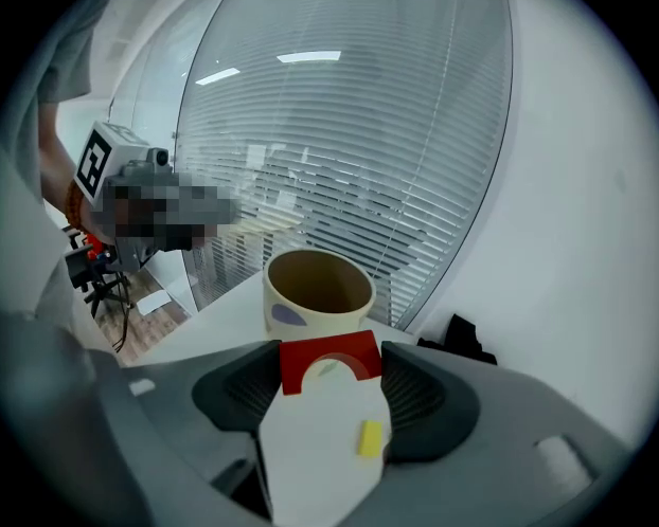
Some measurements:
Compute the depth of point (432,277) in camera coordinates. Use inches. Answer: Approx. 14.5 inches
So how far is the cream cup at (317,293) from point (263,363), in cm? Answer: Approx. 28.4 centimetres
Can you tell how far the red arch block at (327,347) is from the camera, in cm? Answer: Approx. 9.6 centimetres
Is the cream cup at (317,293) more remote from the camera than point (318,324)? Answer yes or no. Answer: Yes
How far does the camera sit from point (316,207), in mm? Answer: Approx. 413 millimetres
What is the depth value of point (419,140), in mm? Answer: Approx. 269 millimetres
